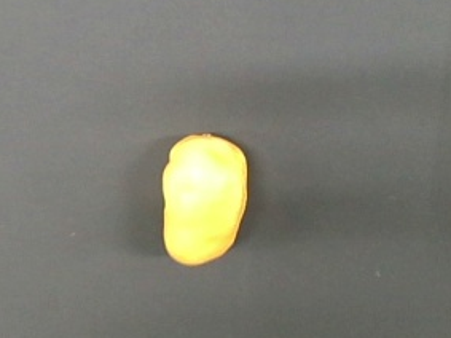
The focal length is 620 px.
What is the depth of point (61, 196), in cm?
46.2
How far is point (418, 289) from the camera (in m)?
0.487
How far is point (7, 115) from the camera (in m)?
0.439
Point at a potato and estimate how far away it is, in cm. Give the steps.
Location: (204, 198)
Edges: (205, 134), (205, 263)
Span in the image = 263 − 134 = 129 px
True span ≈ 9.0 cm
Depth = focal length × true span ÷ span in the image = 620 × 9.0 ÷ 129 = 43.3 cm
